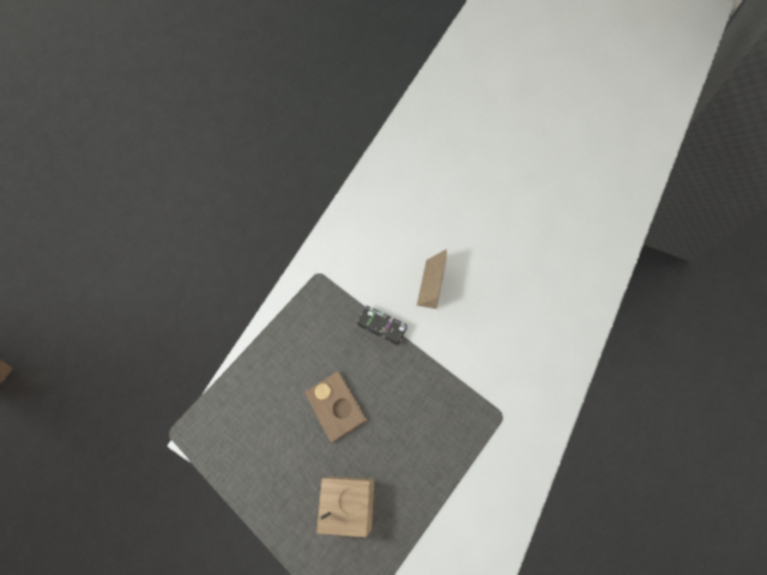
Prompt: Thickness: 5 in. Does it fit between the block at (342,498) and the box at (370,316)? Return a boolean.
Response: true

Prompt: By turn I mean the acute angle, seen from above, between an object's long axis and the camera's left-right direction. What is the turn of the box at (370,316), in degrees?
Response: 28

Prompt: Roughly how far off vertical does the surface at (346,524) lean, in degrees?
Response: 90

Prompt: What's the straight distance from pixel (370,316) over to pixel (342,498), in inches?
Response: 11

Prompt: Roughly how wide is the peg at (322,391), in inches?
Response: 1

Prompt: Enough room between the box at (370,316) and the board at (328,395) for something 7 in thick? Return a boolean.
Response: false

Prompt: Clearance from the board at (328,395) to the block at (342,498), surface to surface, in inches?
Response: 2

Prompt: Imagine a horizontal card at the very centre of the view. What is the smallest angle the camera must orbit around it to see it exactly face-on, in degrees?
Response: 23

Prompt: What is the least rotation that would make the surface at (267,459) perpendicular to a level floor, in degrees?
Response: 90

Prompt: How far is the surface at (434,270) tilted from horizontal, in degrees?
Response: 58

